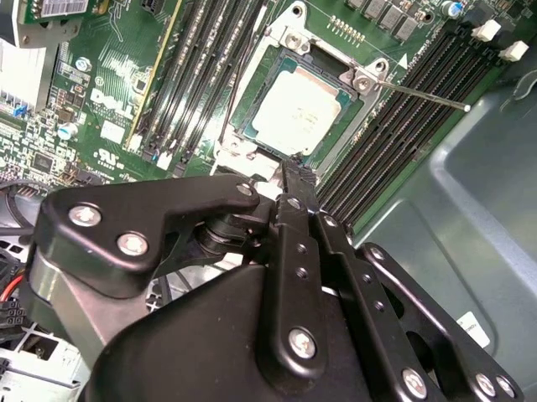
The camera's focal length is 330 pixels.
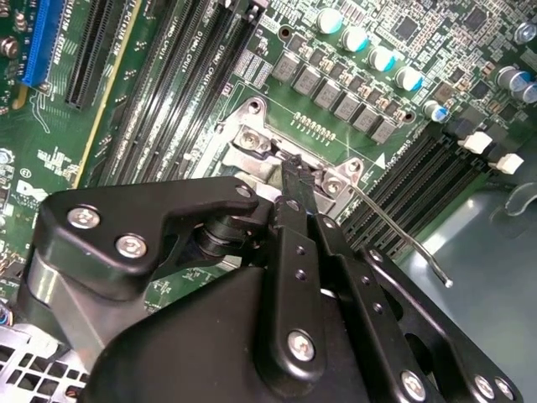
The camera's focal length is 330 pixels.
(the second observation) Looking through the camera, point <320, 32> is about 131 millimeters away.
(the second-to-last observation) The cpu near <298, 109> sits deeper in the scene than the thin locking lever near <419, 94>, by 44 millimeters.
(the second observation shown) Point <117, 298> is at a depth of 68 millimeters.
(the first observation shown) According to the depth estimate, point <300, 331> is 67 millimeters from the camera.
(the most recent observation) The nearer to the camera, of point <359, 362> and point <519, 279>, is point <359, 362>.
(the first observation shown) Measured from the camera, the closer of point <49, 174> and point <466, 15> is point <466, 15>.
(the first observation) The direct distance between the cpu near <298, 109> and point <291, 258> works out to 124 millimeters.
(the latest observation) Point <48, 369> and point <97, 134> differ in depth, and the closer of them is point <97, 134>.
